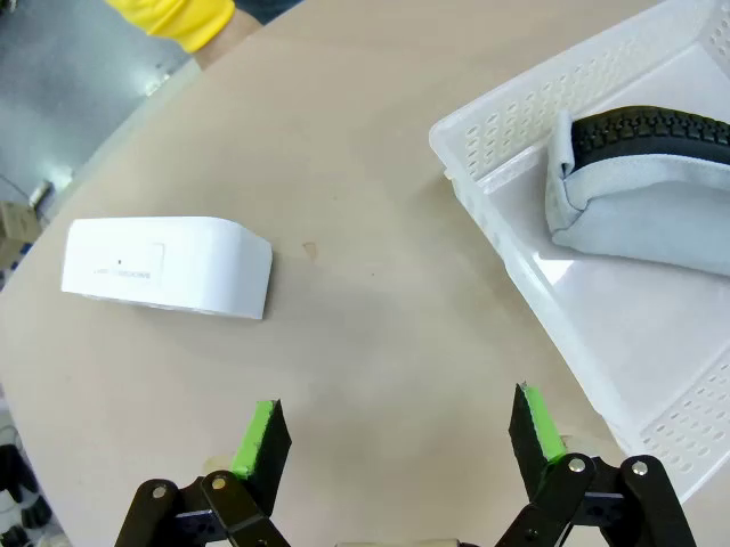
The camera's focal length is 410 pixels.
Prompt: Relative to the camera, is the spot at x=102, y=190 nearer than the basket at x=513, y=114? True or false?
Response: false

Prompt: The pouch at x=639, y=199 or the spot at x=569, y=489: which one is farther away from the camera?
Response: the pouch at x=639, y=199

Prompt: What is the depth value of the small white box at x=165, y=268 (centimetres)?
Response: 20 centimetres

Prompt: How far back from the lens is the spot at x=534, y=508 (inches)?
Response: 3 inches

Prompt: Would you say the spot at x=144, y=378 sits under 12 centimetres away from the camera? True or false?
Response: false

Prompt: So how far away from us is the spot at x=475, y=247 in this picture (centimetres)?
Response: 24 centimetres

